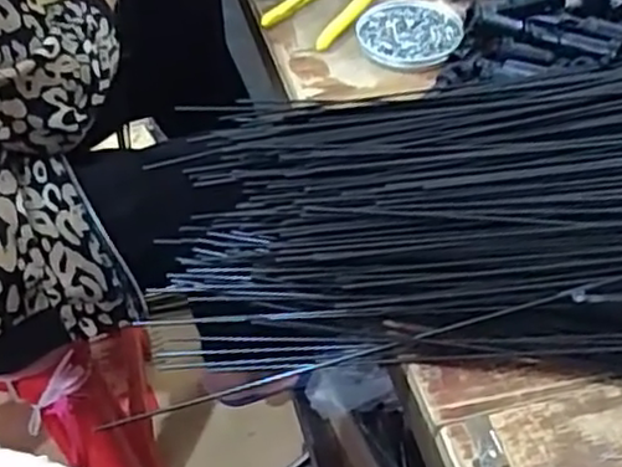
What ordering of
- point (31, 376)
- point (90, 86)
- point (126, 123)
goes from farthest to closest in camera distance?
1. point (126, 123)
2. point (31, 376)
3. point (90, 86)

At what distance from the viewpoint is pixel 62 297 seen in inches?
28.27

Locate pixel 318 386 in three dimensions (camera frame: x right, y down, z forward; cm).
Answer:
(1.0, 20.4, 102.8)

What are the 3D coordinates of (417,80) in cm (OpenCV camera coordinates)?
(8.7, -12.5, 64.1)

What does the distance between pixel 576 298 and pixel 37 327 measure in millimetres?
507

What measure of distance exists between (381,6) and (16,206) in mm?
374

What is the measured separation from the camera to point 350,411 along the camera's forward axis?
1.010 meters

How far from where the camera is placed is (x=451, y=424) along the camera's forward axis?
43.8 cm

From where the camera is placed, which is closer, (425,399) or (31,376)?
(425,399)

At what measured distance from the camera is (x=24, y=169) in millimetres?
723

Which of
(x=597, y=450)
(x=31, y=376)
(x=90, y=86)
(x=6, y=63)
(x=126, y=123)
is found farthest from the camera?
(x=126, y=123)

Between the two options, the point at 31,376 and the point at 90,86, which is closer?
the point at 90,86

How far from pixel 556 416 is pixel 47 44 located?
486 millimetres

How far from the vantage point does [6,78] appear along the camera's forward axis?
61.9 cm

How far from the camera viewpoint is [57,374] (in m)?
0.869

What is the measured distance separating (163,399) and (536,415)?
3.016 ft

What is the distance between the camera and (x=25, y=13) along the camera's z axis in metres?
0.626

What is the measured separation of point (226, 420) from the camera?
3.973 feet

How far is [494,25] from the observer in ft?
2.141

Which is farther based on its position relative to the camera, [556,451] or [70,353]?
[70,353]

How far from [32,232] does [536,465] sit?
484mm

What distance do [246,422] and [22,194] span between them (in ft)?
2.062

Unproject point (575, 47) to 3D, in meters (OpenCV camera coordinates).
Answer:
(0.213, -0.149, 0.641)
